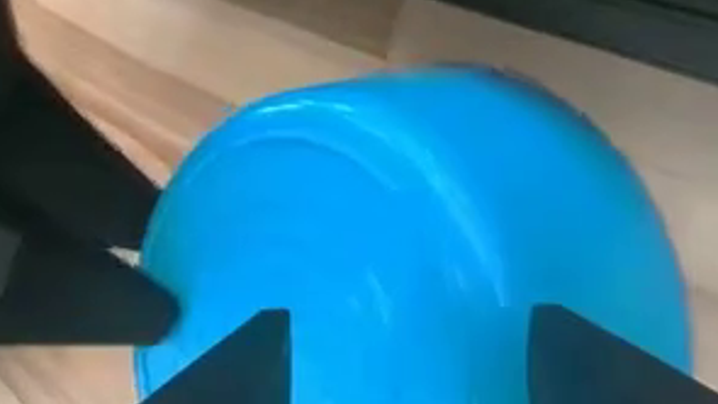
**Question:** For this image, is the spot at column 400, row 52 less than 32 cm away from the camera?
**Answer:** Yep.

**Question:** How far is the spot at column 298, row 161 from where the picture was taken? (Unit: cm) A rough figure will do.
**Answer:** 14

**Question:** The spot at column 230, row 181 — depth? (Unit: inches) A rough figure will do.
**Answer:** 6

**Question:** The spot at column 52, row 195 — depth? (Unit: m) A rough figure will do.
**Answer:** 0.19

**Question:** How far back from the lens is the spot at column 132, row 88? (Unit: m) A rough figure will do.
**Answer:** 0.25

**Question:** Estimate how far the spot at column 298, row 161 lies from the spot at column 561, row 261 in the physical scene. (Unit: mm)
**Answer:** 49

